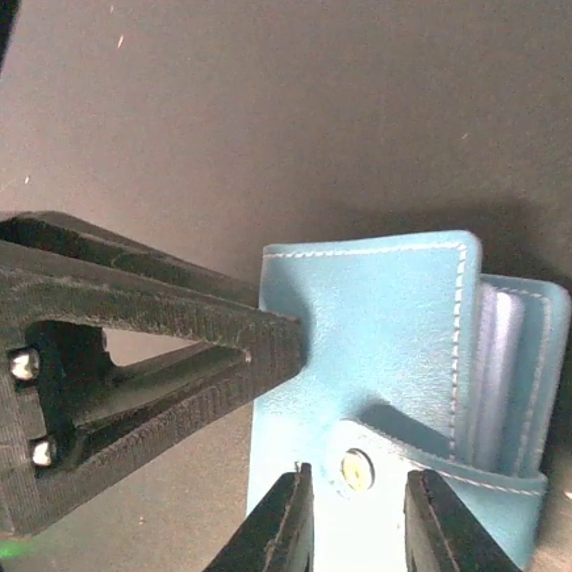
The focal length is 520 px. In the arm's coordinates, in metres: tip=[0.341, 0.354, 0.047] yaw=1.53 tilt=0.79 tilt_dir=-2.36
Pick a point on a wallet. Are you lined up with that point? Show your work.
Wallet: pixel (433, 355)
Where the gripper would land if lowered vertically: (408, 477)
Error right in the image ≈ 0.004 m
Error up in the image ≈ 0.025 m
Image right, in the arm's axes = (cos(yaw), sin(yaw)) = (cos(1.53), sin(1.53)) = (0.041, 0.999)
Image up, in the arm's axes = (-sin(yaw), cos(yaw)) = (-0.999, 0.041)
Move = error right × image right + error up × image up = 0.004 × (0.041, 0.999) + 0.025 × (-0.999, 0.041) = (-0.025, 0.005) m
New position = tip + move = (0.341, 0.354) + (-0.025, 0.005) = (0.316, 0.359) m
Distance to move = √((-0.025)² + 0.005²) = 0.025 m
Lined up (within 0.02 m)? 0.025 ≥ 0.02, so no
